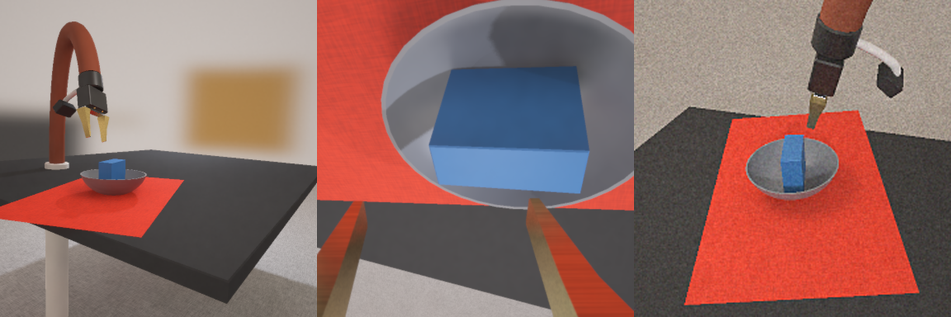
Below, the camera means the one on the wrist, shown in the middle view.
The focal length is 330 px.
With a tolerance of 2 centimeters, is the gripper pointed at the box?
No.
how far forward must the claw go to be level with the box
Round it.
7 centimeters ahead.
